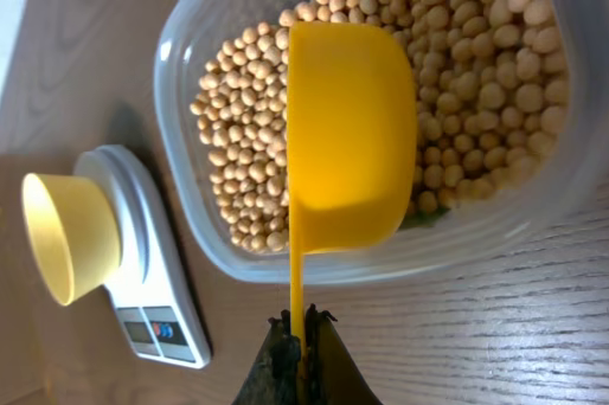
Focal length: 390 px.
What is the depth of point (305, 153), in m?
0.091
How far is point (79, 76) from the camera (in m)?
0.426
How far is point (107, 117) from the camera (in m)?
0.397
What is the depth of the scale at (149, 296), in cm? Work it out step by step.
Actual size ≈ 21.7 cm
Edge pixels: (102, 146), (171, 364)
Apparent size = √((171 - 102)² + (364 - 146)²) = 229 px
Distance = focal length · actual size / apparent size = 390 · 21.7 / 229 = 37.0 cm
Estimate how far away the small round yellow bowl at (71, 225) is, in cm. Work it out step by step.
Actual size ≈ 10.1 cm
Edge pixels: (56, 176), (89, 291)
Apparent size = √((89 - 56)² + (291 - 176)²) = 120 px
Distance = focal length · actual size / apparent size = 390 · 10.1 / 120 = 32.8 cm
